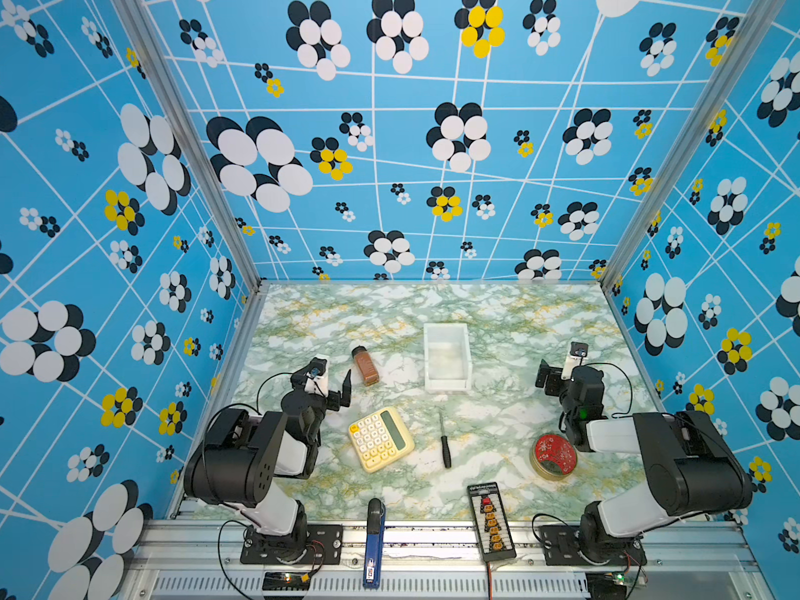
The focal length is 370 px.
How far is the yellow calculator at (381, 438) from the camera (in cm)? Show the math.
Physical span ≈ 13.0 cm
Endpoints: (369, 413), (393, 463)
Apparent span = √((393 − 369)² + (463 − 413)²) = 55 px
Depth = focal length × physical span ÷ apparent span = 370 × 13.0 ÷ 55 = 87.5 cm
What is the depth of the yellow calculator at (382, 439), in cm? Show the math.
Physical span ≈ 13.8 cm
Endpoints: (355, 452), (408, 426)
Apparent span = √((408 − 355)² + (452 − 426)²) = 59 px
Depth = focal length × physical span ÷ apparent span = 370 × 13.8 ÷ 59 = 86.5 cm
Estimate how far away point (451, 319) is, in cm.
113.3
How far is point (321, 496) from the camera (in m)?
0.813
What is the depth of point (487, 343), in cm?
107.3
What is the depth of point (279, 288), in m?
1.216
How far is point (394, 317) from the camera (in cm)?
113.5
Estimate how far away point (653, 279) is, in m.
1.034
